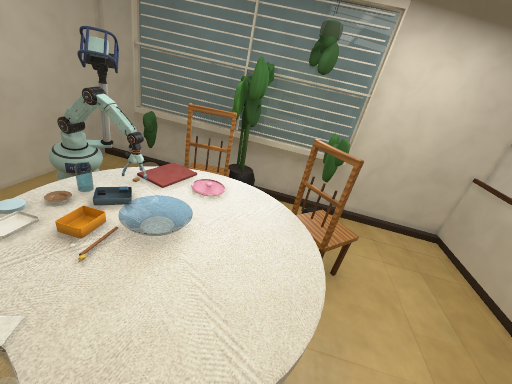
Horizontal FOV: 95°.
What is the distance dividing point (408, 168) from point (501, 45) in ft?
4.824

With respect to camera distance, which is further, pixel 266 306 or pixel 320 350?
pixel 320 350

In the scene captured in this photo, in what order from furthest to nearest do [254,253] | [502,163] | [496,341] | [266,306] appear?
[502,163]
[496,341]
[254,253]
[266,306]

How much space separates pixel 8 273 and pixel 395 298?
2730 mm

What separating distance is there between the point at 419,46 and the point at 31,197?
3625mm

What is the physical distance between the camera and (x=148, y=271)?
1.016 metres

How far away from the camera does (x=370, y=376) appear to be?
1581mm

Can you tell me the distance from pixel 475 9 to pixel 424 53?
0.518 metres

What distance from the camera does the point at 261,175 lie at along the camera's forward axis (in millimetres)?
3543

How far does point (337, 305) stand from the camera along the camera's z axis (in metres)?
2.043

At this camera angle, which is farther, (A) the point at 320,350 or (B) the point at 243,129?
(B) the point at 243,129

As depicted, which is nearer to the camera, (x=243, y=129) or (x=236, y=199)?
(x=236, y=199)

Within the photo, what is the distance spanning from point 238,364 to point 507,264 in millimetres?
2980

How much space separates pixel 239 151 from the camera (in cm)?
309.9

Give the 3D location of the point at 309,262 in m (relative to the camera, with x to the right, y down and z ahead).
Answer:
(0.288, 0.379, 1.273)

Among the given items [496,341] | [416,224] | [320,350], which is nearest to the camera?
[320,350]

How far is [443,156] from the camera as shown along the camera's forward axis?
9.738ft

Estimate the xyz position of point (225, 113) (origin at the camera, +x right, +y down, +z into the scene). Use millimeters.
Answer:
(-277, -712, 2148)

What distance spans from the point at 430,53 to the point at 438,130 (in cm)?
87.1

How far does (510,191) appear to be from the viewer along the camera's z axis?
8.640 feet

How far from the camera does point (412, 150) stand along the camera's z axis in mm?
3007

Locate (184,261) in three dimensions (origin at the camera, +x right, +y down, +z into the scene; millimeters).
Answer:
(-334, 324, 1105)

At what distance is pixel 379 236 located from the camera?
3.203 m
